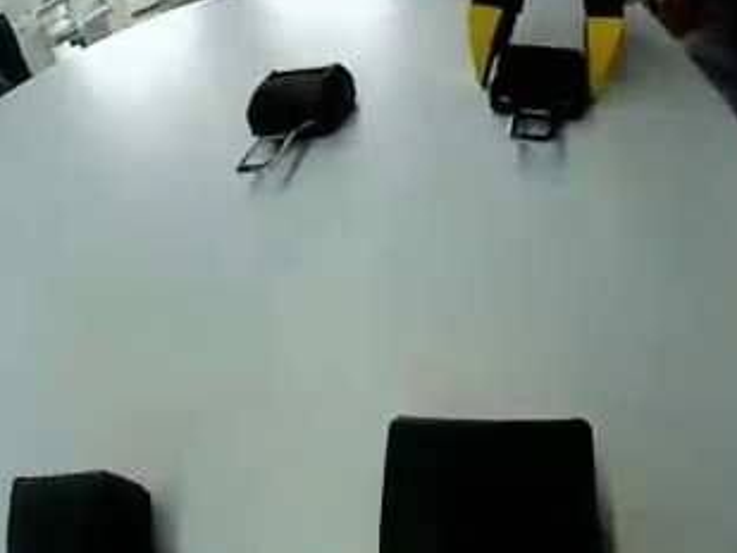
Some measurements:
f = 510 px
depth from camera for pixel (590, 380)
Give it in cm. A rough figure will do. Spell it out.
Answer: fourteen centimetres
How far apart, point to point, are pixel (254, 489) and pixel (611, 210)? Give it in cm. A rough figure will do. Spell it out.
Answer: seventeen centimetres
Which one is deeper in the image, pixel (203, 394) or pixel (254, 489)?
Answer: pixel (203, 394)
